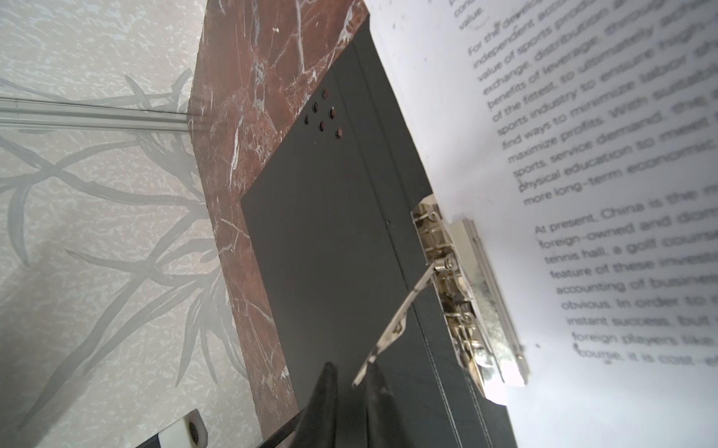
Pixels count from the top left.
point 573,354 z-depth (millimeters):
100
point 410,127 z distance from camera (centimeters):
13.6
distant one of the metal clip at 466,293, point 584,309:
metal clip at 466,293
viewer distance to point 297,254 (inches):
10.0
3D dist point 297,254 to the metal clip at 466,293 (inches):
6.7
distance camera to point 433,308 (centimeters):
14.5
